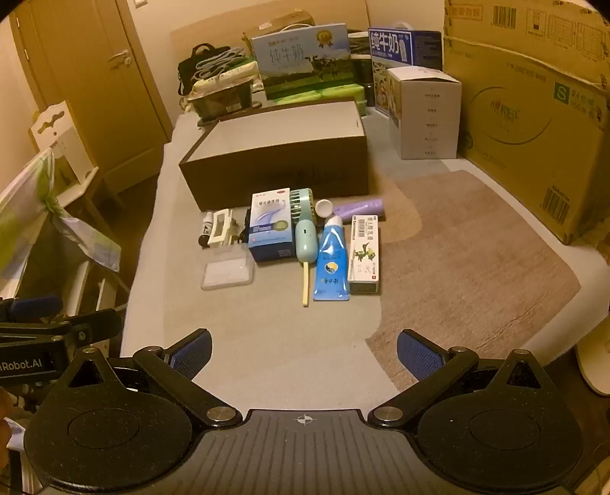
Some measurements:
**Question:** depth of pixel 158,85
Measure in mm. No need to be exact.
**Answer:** 1473 millimetres

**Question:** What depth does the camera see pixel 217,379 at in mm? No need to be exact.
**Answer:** 319 millimetres

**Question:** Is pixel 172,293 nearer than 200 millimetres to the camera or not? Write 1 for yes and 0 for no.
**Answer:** 0

